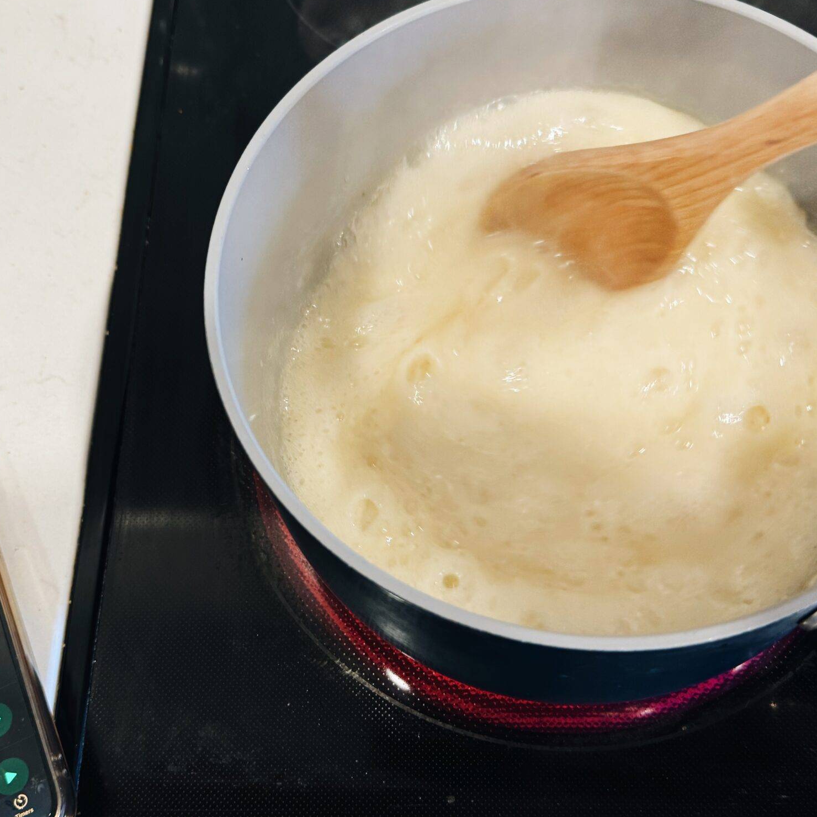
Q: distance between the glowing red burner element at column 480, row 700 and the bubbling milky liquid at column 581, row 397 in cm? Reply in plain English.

10.4 cm

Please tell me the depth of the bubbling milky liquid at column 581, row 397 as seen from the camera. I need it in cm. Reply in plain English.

The camera is 38.0 cm from the bubbling milky liquid at column 581, row 397.

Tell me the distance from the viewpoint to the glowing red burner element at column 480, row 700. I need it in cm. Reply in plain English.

I'd estimate 35.5 cm.

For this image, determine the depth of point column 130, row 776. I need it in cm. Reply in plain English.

Maybe 34.3 cm.

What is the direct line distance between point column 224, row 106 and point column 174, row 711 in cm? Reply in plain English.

About 22.2 cm, straight-line.

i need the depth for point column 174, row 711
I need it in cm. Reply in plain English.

Around 35.2 cm.

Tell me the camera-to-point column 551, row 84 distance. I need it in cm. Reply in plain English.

41.5 cm or so.

